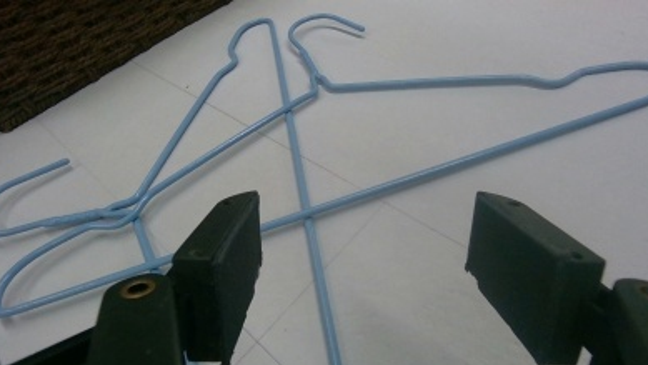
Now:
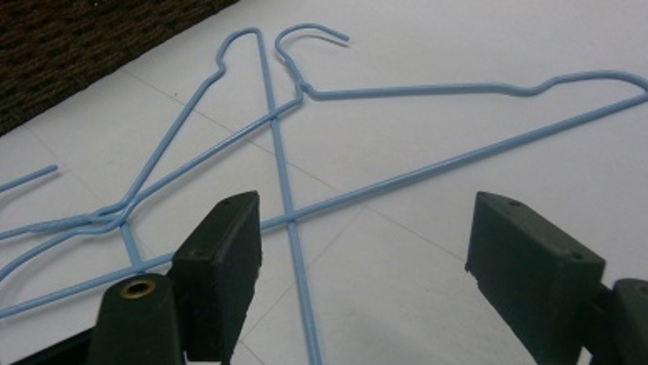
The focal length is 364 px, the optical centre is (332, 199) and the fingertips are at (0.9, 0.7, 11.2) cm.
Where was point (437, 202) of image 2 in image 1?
[459, 199]
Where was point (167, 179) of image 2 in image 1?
[179, 173]
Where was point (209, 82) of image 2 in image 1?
[221, 74]
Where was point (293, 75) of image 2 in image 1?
[307, 66]
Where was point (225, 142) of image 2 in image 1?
[239, 136]
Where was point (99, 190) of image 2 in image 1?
[111, 185]
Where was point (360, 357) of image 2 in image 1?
[381, 360]
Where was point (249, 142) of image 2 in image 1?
[263, 136]
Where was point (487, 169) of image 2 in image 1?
[512, 164]
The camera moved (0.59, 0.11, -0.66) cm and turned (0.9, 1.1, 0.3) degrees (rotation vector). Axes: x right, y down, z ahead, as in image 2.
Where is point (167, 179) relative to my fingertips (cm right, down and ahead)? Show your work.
In image 1: (179, 173)
Lens distortion: small
With the camera's turn undone = (179, 173) rotated by (-0.9, -1.1, -0.3) degrees = (171, 179)
Shift in x = 171 - 167 = 4 px, too small to triangulate
Estimated depth ~ 23.1 cm
Right of the camera = (x - centre x) * depth / focal length = (167 - 332) * 23.1 / 364 = -10.5 cm
Down from the camera = (y - centre y) * depth / focal length = (179 - 199) * 23.1 / 364 = -1.3 cm
Offset = (right, down, depth) - fingertips = (-10.5, -1.3, 23.1) - (0.9, 0.7, 11.2) = (-11.4, -2.0, 11.9) cm
If I closed now, would that point be between the fingertips? no
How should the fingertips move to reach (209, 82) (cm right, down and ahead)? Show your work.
In image 1: (221, 74)
Lens distortion: small
With the camera's turn undone = (221, 74) rotated by (-0.9, -1.1, -0.3) degrees = (213, 80)
Shift in x = 213 - 209 = 4 px, too small to triangulate
Estimated depth ~ 29.7 cm
Right of the camera ~ -10.2 cm
Down from the camera ~ -9.6 cm
Offset = (right, down, depth) - fingertips = (-10.2, -9.6, 29.7) - (0.9, 0.7, 11.2) = (-11.1, -10.3, 18.5) cm
If I closed now, would that point be between the fingertips? no
